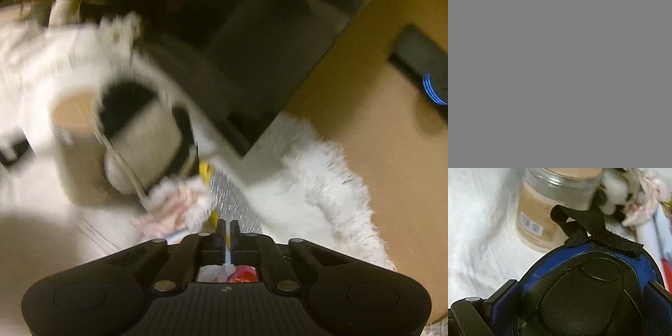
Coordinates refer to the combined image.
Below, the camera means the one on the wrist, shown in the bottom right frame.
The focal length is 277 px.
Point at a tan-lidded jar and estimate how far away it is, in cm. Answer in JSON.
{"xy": [560, 193], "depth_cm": 24.2}
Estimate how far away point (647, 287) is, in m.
0.125
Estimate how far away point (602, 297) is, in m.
0.122
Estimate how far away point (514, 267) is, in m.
0.264
